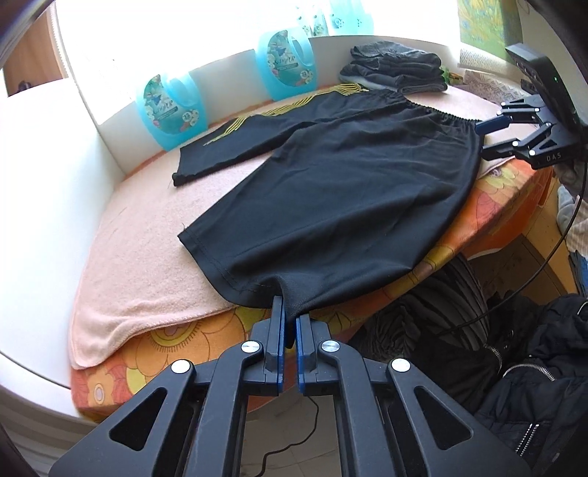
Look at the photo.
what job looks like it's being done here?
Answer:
it looks like a dark garment is being folded or spread out by two grippers.
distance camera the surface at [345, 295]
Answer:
Roughly 126 millimetres
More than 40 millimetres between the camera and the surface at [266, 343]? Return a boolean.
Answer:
True
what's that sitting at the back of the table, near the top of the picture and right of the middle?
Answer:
it's a stack of folded dark clothes.
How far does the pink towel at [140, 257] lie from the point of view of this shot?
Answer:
Roughly 240 millimetres
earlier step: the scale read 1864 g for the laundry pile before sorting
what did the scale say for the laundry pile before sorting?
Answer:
1864 g
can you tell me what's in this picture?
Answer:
a wide-angle view of a dark garment laid over a pink cloth on a table with a floral orange cover, with one black gripper holding its near edge and another at the right, plus a stack of folded dark clothes at the back.
